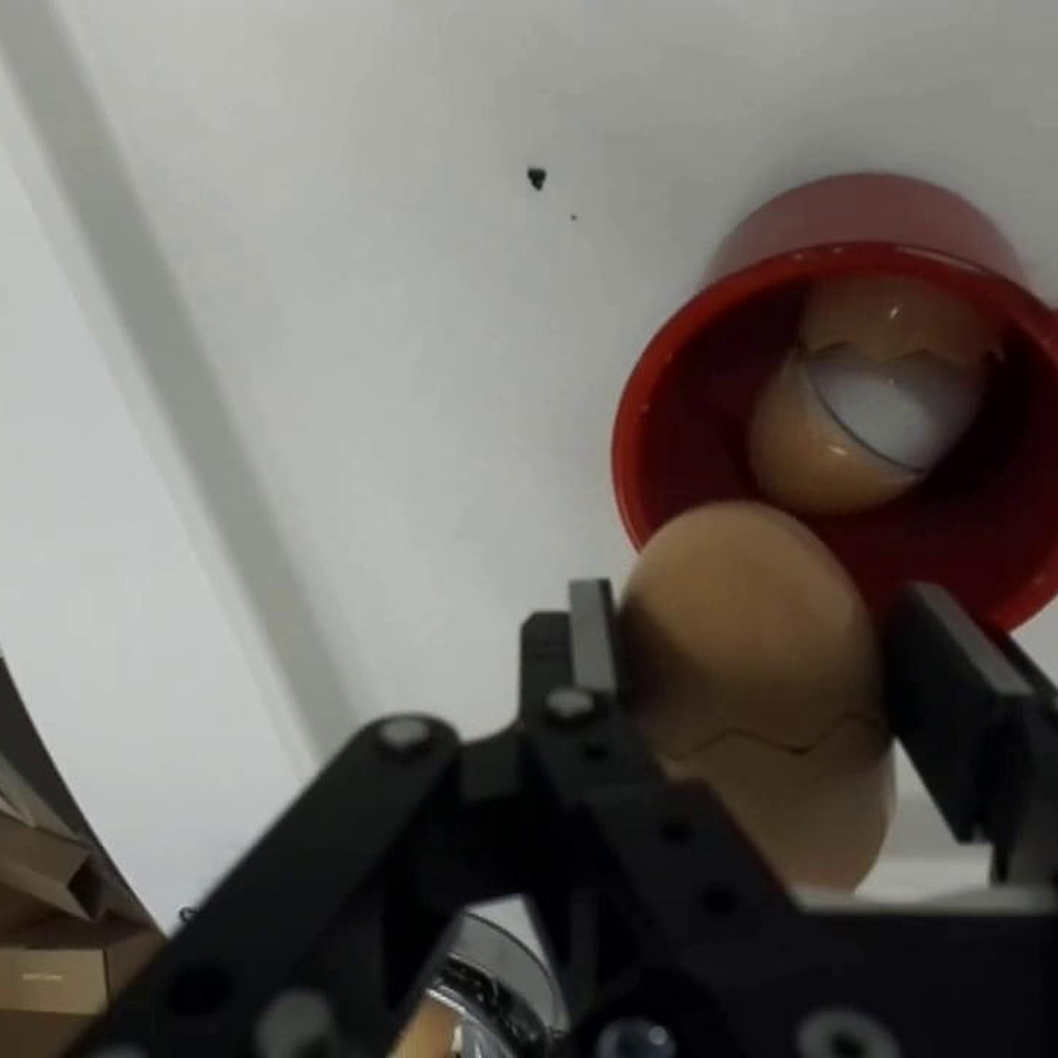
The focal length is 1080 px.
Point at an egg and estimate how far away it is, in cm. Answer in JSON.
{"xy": [873, 391], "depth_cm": 23.5}
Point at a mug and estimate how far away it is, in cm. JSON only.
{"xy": [991, 534], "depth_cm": 23.8}
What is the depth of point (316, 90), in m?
0.307
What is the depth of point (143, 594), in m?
0.433
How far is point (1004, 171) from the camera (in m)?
0.271
